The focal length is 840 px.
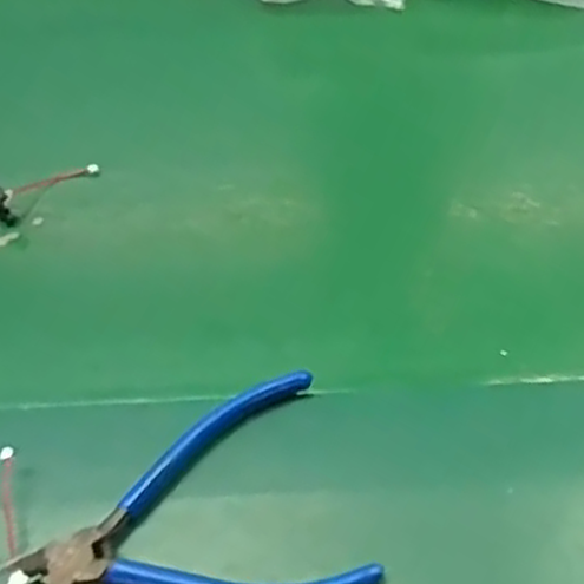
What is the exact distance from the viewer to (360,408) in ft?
1.314

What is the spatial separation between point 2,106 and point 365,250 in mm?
286

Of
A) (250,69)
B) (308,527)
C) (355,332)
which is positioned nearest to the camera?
(308,527)

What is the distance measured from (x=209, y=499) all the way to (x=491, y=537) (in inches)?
4.88

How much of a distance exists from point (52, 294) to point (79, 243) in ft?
0.141

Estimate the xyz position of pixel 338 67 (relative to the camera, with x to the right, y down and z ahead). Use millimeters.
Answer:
(37, -172, 647)

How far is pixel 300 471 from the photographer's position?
1.266 feet

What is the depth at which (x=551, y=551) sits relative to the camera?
0.348 metres

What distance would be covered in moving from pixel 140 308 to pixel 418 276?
22.2 cm

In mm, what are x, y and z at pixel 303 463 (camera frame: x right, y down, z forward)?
(7, 77, 388)

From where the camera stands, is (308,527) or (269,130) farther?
(269,130)

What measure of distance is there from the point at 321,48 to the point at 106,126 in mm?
167

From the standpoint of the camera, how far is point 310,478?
0.383 m

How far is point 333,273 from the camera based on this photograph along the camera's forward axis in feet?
2.327

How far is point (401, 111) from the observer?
2.173ft

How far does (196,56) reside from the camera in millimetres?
642

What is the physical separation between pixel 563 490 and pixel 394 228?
1.193 ft

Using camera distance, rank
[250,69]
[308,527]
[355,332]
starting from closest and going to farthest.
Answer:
[308,527] → [250,69] → [355,332]

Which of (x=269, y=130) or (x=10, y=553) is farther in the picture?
(x=269, y=130)

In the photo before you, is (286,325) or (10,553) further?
(286,325)

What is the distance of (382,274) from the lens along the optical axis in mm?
705

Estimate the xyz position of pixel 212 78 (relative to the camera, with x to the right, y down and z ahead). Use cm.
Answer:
(-5.6, -16.0, 64.6)

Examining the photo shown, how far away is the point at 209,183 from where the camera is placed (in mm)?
674
